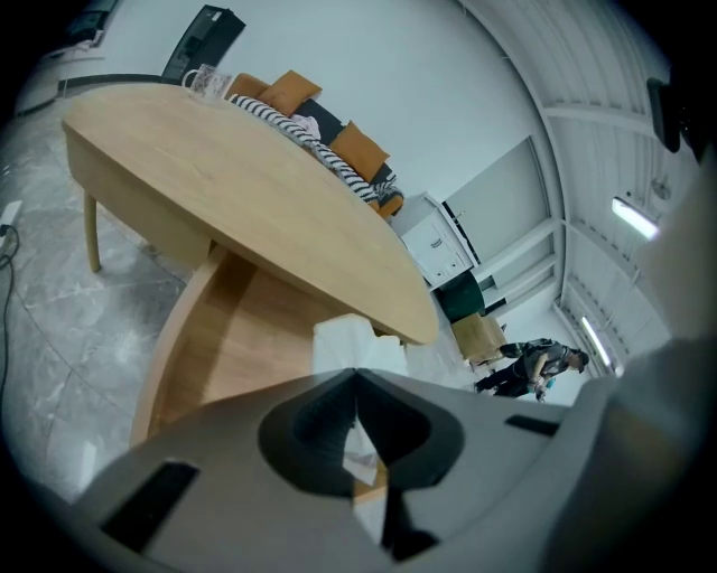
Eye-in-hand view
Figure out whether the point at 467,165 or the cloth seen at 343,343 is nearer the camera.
cloth seen at 343,343
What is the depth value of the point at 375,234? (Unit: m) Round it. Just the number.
0.43
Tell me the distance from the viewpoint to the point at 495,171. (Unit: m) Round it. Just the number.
1.60
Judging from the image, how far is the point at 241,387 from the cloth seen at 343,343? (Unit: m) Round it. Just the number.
0.16
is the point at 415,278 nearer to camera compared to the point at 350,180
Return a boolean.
true
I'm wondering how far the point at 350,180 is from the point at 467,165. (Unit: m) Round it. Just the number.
1.51
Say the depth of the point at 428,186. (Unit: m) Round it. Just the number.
1.73
